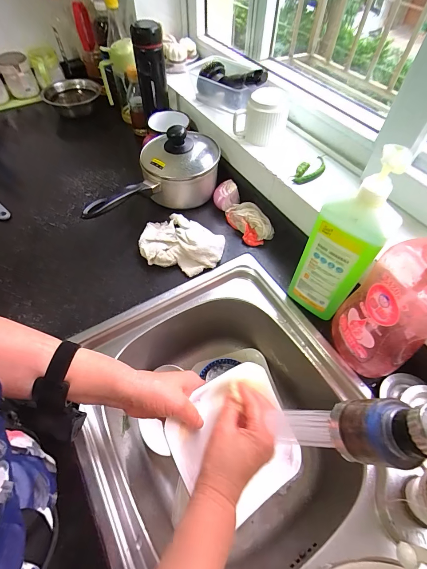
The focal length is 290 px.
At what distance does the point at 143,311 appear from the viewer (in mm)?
493

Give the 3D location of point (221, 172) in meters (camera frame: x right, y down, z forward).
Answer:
(0.017, -0.249, 0.641)

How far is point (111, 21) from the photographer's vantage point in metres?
0.744

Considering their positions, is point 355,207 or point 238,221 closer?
point 355,207

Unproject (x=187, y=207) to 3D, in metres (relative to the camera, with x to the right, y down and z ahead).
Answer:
(-0.054, -0.165, 0.614)

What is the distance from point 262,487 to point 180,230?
16.71 inches

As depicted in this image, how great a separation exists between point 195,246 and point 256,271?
0.123m

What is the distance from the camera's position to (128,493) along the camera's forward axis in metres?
0.365

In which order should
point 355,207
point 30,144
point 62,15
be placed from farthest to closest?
1. point 30,144
2. point 62,15
3. point 355,207

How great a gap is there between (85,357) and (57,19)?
1040 millimetres

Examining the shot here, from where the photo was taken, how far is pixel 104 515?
1.118 ft

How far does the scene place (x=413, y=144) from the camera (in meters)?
0.424

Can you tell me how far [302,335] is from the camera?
47.1cm

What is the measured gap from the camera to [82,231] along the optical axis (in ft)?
1.929

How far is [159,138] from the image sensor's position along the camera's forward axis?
628mm

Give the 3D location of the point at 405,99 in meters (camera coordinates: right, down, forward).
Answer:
(0.274, -0.264, 0.411)

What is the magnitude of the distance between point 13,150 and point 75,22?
16.98 inches

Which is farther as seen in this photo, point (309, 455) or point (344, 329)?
point (309, 455)

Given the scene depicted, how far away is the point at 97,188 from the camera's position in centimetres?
65.7

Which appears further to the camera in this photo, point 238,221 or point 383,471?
point 238,221

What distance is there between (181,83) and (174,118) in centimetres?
11.9

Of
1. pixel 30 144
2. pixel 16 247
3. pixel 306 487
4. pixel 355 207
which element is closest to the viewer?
pixel 355 207

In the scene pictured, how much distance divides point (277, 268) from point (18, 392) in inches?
16.90
